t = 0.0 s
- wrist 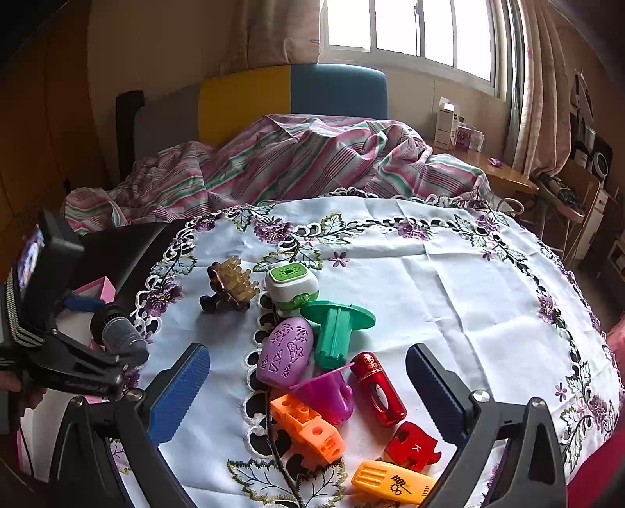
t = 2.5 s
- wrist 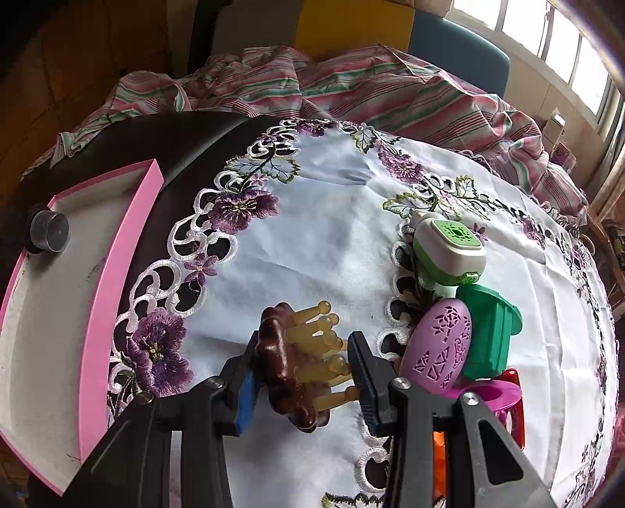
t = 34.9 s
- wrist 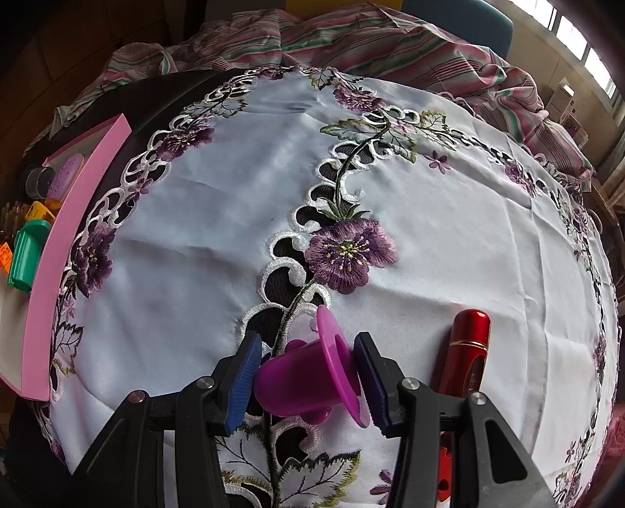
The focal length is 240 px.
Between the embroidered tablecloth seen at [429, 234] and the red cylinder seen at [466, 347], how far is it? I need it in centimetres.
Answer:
8.7 centimeters
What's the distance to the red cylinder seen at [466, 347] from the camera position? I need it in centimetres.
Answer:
10.8 centimeters
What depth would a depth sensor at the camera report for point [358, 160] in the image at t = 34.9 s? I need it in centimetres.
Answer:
18.3 centimeters
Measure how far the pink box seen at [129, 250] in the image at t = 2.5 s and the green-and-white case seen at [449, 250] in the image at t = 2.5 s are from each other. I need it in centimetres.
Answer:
23.9 centimeters
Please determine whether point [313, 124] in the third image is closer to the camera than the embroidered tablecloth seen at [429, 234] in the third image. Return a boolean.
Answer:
false
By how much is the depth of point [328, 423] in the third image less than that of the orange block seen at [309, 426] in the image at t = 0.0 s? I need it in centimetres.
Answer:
3.8 centimeters
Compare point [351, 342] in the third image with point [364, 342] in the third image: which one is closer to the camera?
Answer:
point [364, 342] in the third image
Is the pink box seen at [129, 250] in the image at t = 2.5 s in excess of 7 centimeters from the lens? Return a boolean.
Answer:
true
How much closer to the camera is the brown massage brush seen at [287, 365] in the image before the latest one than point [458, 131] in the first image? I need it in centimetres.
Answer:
74.0 centimeters
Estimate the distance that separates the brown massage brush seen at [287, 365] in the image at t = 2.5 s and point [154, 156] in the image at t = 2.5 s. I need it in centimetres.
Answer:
33.4 centimeters
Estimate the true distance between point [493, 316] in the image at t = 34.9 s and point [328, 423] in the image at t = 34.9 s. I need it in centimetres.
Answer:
13.8 centimeters
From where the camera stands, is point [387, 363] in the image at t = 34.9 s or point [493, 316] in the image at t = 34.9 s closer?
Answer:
point [387, 363] in the image at t = 34.9 s
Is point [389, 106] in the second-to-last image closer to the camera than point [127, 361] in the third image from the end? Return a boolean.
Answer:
false
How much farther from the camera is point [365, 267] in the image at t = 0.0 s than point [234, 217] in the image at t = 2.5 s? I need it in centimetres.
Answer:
12.9 centimeters
